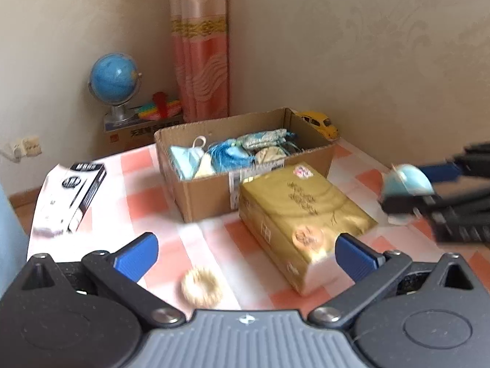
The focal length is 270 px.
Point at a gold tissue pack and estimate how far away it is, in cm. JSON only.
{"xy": [305, 210], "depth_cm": 26.4}
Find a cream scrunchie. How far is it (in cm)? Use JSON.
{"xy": [201, 286], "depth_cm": 24.9}
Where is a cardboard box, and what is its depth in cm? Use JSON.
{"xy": [206, 191], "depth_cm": 30.9}
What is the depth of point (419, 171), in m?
0.196
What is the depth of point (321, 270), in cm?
23.1
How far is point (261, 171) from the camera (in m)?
0.326
